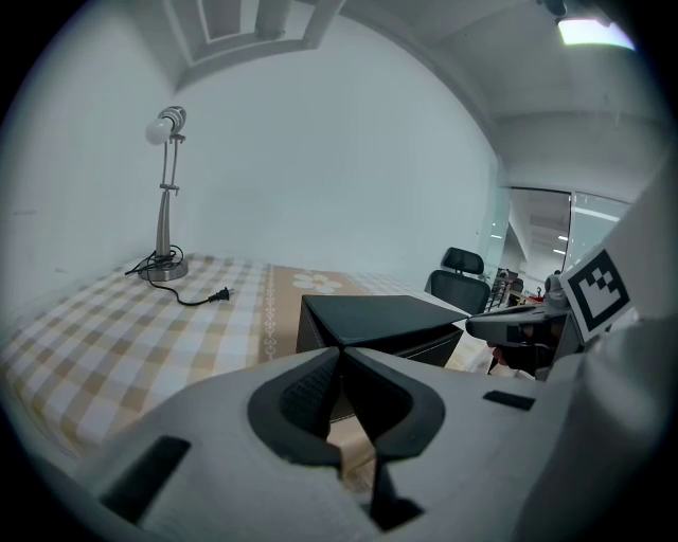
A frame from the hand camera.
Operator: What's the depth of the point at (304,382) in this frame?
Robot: approx. 6.6 cm
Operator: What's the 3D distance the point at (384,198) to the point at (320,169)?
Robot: approx. 35.0 cm
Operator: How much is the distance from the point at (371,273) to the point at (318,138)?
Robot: approx. 70.1 cm
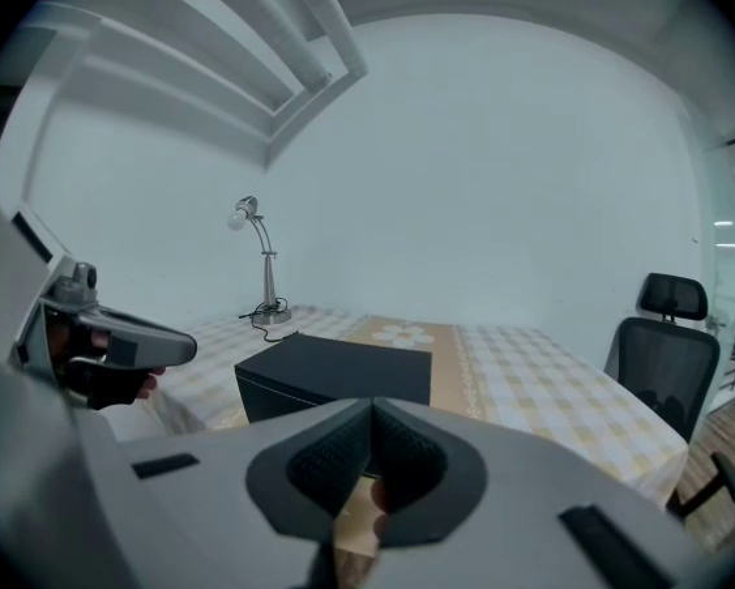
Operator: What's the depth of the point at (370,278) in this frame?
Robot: approx. 75.6 cm
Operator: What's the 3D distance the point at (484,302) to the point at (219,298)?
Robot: approx. 102.8 cm
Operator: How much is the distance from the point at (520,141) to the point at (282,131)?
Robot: approx. 107.4 cm
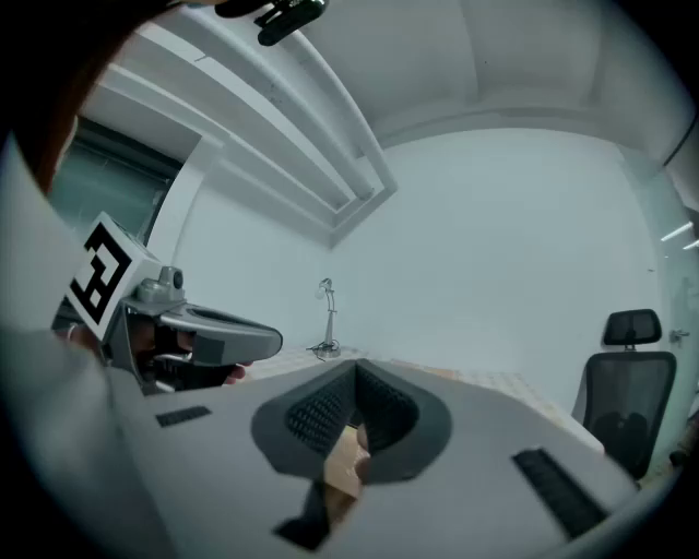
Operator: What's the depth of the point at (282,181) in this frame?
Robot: approx. 92.4 cm
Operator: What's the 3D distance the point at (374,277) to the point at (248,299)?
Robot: approx. 72.9 cm
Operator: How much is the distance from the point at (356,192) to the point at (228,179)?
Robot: approx. 85.3 cm
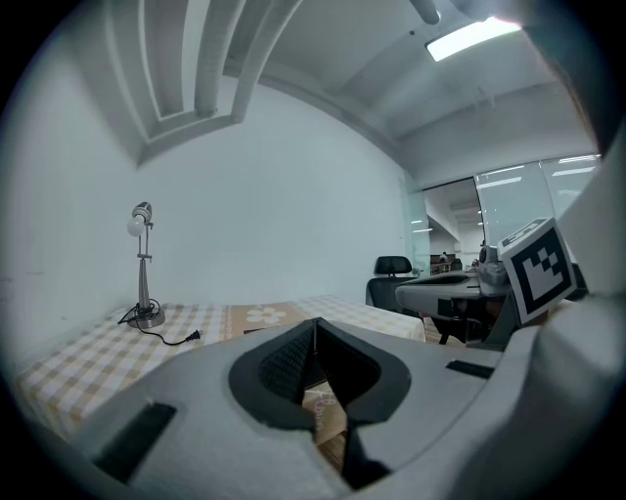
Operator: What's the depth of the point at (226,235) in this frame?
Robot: approx. 68.8 cm
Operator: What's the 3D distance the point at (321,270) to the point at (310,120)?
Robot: approx. 125.0 cm
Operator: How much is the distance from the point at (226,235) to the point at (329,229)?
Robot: approx. 66.2 cm
